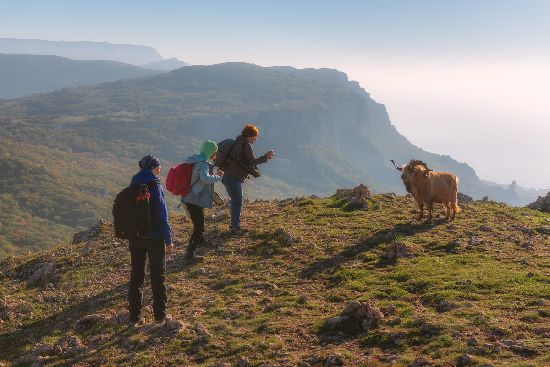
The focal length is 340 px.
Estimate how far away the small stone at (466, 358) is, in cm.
392.8
